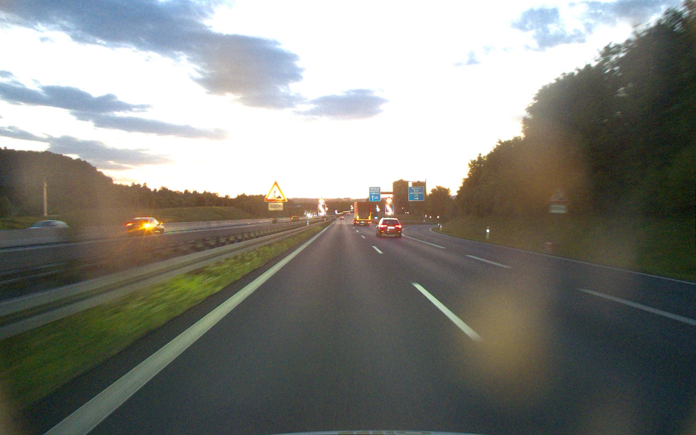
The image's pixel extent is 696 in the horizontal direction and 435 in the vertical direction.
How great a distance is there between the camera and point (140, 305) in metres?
8.86

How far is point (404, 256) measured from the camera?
74.7 ft

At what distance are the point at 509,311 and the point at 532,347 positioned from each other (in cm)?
254

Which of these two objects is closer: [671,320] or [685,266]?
[671,320]

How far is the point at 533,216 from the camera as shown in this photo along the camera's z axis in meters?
48.0

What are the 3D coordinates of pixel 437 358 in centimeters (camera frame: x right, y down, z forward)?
(90, 148, 629)

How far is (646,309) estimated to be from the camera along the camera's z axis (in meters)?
10.0

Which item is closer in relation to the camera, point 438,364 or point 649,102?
point 438,364

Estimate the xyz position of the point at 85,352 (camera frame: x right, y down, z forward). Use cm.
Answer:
(-282, 139, 616)

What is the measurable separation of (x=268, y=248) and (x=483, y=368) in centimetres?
1857

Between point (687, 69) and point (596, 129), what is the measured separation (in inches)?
370

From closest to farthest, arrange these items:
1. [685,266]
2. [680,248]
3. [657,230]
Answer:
1. [685,266]
2. [680,248]
3. [657,230]

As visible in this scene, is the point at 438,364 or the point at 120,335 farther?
the point at 120,335

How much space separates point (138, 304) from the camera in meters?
9.00

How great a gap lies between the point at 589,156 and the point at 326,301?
97.2 feet

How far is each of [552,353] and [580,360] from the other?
0.34 m

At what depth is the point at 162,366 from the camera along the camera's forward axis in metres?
5.94

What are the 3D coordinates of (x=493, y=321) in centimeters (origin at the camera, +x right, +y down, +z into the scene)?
(205, 151, 859)

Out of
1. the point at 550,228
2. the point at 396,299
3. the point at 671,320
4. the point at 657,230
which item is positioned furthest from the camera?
the point at 550,228

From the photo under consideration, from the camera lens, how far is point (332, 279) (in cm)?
1410

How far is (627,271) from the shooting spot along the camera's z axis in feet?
58.6

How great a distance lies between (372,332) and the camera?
7774 millimetres

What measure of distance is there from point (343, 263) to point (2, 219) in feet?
222
